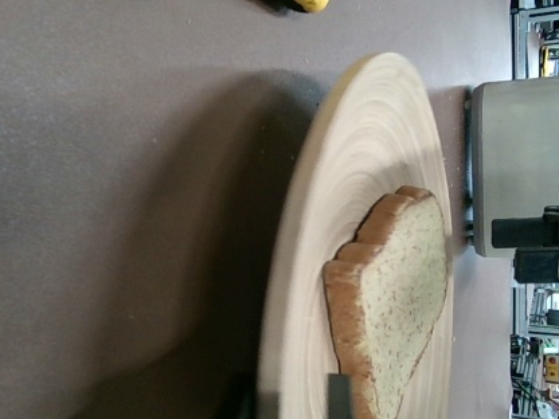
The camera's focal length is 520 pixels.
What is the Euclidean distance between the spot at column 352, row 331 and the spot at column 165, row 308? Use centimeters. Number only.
8.7

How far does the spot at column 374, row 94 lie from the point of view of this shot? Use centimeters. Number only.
23.8

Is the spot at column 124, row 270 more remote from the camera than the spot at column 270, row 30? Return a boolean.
false

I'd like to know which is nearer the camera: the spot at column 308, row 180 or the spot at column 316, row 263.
spot at column 308, row 180

